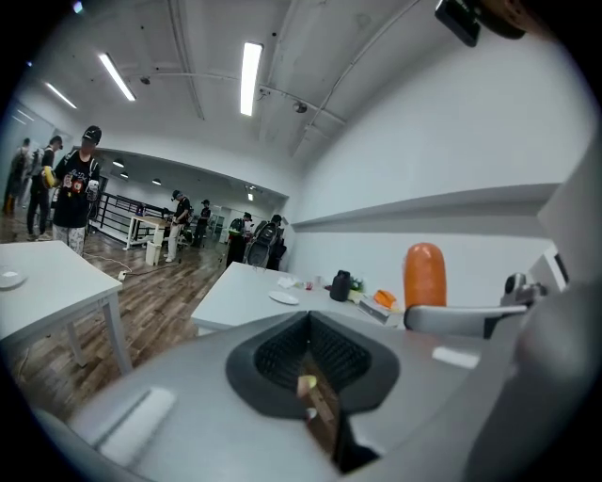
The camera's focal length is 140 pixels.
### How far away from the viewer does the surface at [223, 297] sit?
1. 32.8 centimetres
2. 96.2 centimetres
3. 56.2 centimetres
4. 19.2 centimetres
3

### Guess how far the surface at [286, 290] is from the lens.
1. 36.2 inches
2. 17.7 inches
1

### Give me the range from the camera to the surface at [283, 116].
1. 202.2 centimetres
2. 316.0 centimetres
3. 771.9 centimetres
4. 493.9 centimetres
1

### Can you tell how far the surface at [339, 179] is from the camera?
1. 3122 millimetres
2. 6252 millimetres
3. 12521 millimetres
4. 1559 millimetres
4

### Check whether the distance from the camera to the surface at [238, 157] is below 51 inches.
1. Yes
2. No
2

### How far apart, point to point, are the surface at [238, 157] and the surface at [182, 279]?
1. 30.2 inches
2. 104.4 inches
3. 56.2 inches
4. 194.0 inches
2

